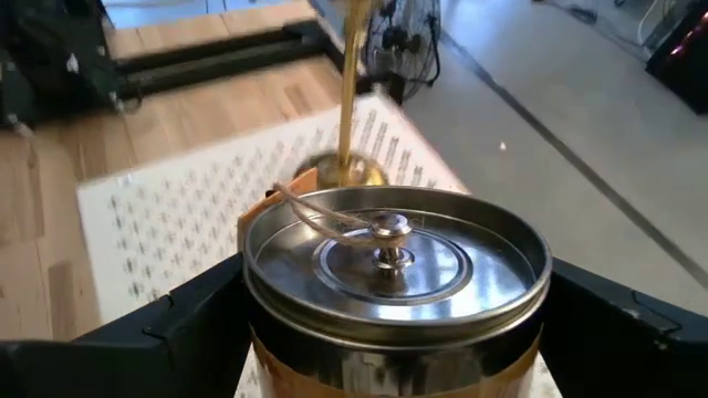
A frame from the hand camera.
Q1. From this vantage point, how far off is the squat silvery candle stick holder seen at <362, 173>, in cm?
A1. 24 cm.

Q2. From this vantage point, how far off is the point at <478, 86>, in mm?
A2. 2001 mm.

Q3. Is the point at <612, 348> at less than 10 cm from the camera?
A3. Yep.

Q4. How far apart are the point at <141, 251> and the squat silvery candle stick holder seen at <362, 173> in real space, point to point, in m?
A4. 0.14 m.

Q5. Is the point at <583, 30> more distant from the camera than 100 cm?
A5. Yep.

